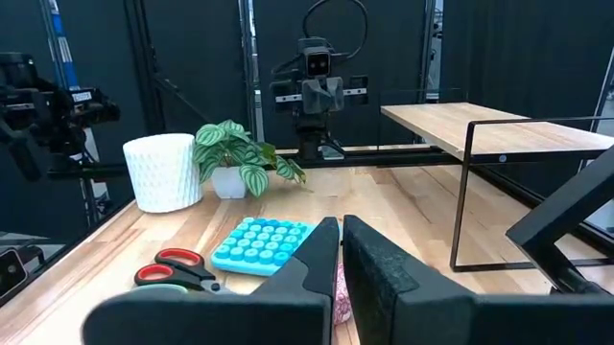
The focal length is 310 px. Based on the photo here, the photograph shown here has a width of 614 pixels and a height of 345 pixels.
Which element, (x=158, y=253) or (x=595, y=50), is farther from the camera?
(x=595, y=50)

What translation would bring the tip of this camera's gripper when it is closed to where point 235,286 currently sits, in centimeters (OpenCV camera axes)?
(-9.6, 11.2, 25.8)

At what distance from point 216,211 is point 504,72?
1.534 meters

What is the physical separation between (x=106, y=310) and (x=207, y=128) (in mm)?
566

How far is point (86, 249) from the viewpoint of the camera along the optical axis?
451mm

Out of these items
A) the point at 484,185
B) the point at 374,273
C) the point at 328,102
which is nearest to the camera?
the point at 374,273

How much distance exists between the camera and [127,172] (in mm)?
754

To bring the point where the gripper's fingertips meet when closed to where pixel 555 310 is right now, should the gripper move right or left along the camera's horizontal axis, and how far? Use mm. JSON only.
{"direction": "right", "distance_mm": 17}

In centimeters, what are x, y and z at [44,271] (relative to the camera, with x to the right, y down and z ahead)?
(-34.7, 12.7, 40.5)

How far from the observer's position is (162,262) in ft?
1.295

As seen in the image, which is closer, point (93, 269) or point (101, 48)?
point (93, 269)

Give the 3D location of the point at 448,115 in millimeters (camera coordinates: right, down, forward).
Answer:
(247, -106, 546)

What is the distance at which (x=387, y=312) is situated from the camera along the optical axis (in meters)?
0.062

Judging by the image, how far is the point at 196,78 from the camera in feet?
4.910

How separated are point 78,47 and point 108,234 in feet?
4.336

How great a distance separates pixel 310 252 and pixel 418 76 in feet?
5.203

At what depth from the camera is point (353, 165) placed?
0.769m

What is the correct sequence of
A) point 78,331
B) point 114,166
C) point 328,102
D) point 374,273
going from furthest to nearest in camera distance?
point 114,166 > point 328,102 > point 78,331 > point 374,273

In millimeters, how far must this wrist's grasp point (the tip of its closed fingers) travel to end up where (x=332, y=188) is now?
532

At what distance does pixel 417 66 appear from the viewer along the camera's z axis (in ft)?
4.827

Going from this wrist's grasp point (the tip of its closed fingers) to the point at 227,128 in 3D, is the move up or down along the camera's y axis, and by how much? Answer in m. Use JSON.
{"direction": "up", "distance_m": 0.105}

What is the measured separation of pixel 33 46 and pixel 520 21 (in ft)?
7.199

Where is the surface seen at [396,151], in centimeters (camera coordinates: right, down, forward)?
(23.1, -6.2, 80.9)

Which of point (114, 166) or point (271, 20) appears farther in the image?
point (271, 20)

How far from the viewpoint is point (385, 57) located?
145.9cm

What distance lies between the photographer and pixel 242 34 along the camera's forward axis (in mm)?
1413

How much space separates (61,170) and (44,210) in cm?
145.3
